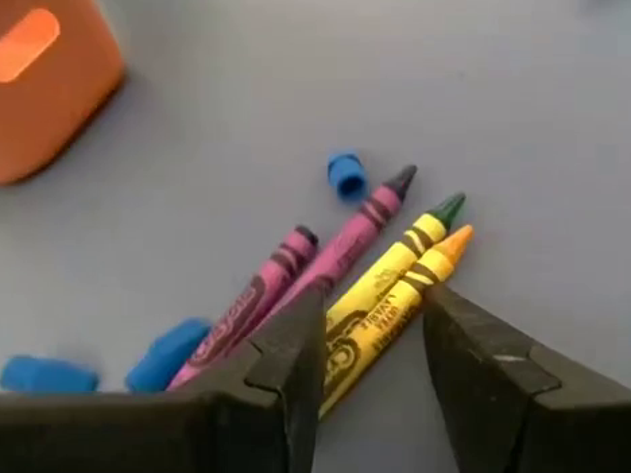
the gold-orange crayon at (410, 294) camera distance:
10.9 cm
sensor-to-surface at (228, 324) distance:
11.8 cm
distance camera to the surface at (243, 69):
19.0 cm
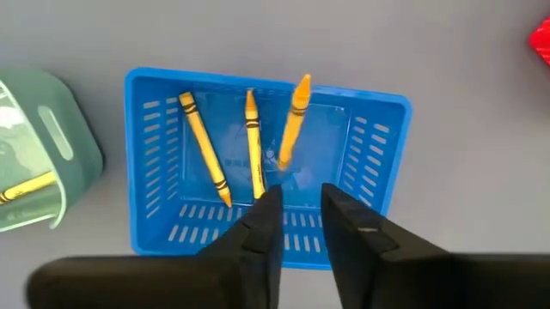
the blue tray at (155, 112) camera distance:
16.5 cm
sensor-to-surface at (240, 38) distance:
18.8 cm
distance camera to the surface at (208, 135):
20.4 cm
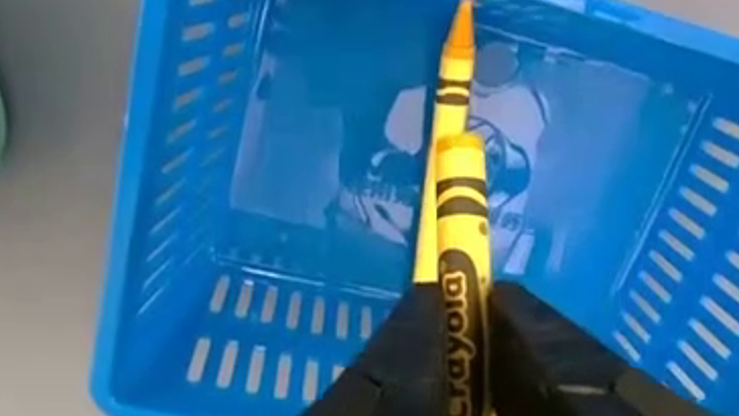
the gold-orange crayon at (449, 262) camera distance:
10.3 cm
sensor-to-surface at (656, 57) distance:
15.3 cm
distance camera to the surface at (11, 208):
18.7 cm
